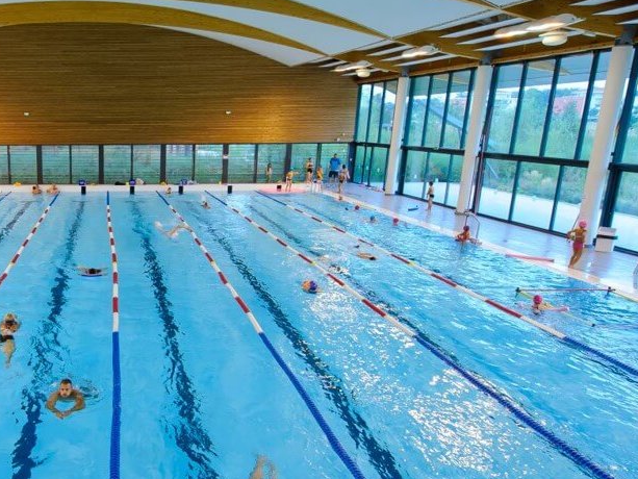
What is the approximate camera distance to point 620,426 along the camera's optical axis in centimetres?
490

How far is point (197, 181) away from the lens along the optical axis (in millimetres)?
20120

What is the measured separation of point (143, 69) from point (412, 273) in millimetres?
13586

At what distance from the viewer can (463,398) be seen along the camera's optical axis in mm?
5210

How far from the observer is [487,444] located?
447 cm

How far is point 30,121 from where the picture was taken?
16.9 metres

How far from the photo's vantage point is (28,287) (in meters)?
7.60

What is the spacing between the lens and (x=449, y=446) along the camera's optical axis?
4421 millimetres

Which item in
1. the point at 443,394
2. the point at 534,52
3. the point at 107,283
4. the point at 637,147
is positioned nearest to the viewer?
the point at 443,394

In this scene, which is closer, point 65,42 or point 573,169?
point 573,169

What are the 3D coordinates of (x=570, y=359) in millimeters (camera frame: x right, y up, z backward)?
(3099, -1482, -6202)

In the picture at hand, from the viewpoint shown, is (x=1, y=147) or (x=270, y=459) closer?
(x=270, y=459)

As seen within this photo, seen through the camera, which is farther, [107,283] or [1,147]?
[1,147]

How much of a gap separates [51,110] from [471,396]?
17347mm

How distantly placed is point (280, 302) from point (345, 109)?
621 inches

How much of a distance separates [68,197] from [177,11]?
7078 mm

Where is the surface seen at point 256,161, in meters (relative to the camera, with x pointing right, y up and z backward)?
(-2.70, 3.34, -21.03)

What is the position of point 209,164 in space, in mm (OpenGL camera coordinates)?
(-4537, 3124, -20163)

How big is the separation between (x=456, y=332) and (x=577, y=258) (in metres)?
4.42

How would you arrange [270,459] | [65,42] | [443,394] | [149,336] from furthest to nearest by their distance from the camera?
[65,42] > [149,336] > [443,394] > [270,459]

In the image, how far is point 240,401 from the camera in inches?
196

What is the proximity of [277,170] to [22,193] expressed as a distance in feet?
32.6

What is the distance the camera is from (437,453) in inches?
171
